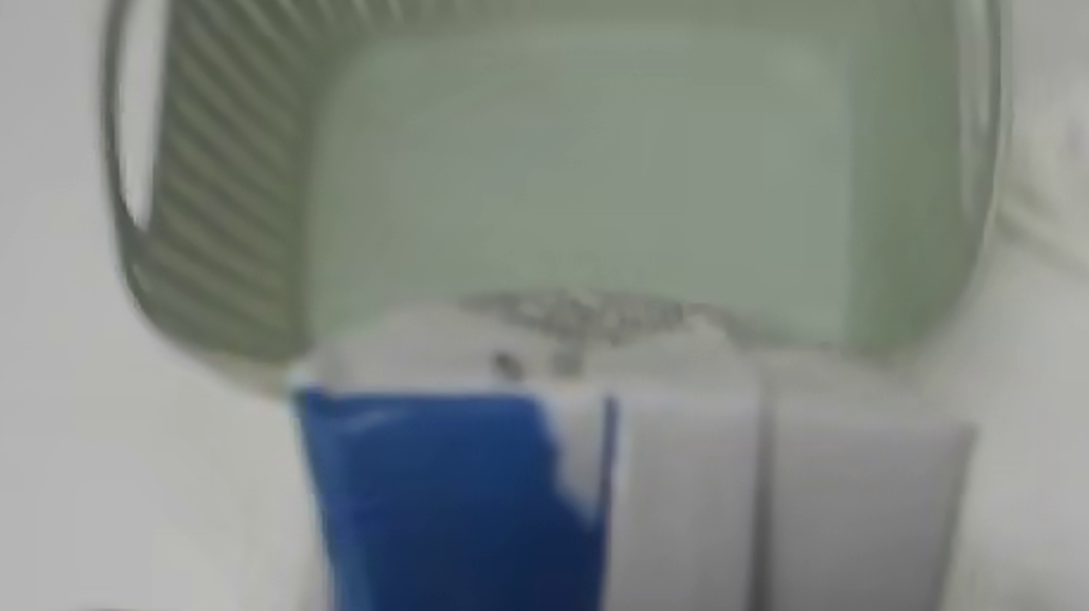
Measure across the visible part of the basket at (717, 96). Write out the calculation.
Physical size ≈ 29.5 cm
Edge pixels: (106, 127), (1004, 127)
Size in the image = 1004 − 106 = 898 px
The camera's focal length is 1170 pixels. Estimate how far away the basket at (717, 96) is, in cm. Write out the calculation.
Depth = focal length × physical size / size in the image = 1170 × 29.5 / 898 = 38.4 cm
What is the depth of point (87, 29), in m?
0.426
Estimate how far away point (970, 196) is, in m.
0.332
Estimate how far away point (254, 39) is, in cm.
36.6
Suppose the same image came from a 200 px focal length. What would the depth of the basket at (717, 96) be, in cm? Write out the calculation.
Depth = focal length × physical size / size in the image = 200 × 29.5 / 898 = 6.6 cm
